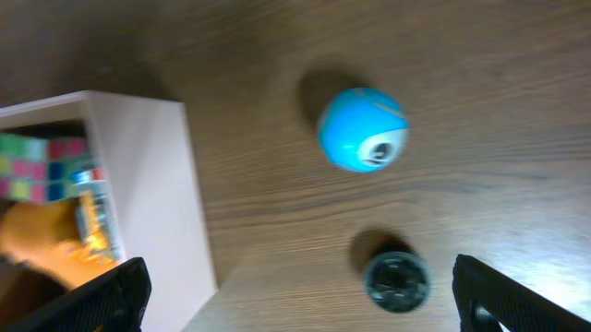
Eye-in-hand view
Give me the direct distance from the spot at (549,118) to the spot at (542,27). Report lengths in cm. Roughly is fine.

approx. 7 cm

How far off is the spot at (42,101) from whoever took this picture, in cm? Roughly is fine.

approx. 19 cm

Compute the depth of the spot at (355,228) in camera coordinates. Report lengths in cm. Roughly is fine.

approx. 26 cm

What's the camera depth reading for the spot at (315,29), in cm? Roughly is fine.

approx. 25 cm

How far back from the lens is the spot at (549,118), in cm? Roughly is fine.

approx. 22 cm

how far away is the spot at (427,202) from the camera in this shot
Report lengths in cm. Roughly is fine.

approx. 24 cm

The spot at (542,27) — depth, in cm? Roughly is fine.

approx. 21 cm

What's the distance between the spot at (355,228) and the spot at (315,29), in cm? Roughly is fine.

approx. 17 cm

